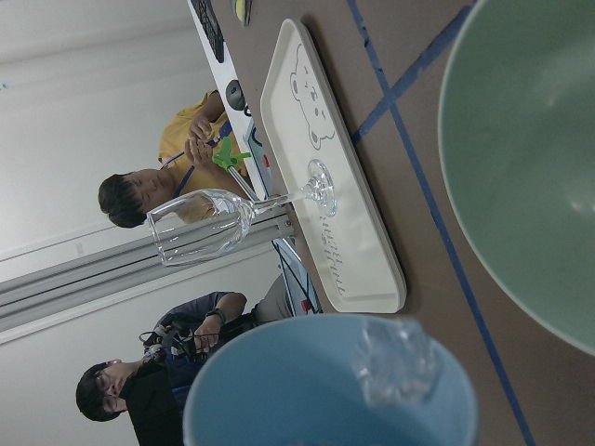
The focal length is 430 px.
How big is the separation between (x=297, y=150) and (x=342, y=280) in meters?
0.174

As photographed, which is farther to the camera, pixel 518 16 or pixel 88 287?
pixel 88 287

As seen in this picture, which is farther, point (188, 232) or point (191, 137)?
point (191, 137)

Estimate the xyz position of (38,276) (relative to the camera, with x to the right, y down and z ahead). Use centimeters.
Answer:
(-35.3, 6.9, 58.7)

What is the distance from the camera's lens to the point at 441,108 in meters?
0.182

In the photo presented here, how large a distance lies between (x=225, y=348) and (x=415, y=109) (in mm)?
202

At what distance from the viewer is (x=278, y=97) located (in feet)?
1.822

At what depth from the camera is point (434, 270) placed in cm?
33.6

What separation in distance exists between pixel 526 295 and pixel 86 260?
57.9cm

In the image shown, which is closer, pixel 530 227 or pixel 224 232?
pixel 530 227

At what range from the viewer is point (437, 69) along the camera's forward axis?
262 mm

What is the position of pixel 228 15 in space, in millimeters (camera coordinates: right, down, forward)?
(-108, -324, 666)

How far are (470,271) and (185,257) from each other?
11.25 inches

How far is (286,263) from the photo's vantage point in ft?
3.692

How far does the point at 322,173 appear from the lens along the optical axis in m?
0.485

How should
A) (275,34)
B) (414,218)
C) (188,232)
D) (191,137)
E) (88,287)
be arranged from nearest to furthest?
(414,218) → (188,232) → (275,34) → (88,287) → (191,137)

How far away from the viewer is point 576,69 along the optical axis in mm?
164

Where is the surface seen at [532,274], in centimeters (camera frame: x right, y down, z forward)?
(9.7, 2.0, 17.9)

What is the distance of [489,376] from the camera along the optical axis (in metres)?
0.313

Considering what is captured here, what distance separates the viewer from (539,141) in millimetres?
182

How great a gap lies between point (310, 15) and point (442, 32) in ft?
0.616

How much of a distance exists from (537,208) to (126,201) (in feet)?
5.166

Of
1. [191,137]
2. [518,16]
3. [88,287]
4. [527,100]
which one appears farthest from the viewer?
[191,137]
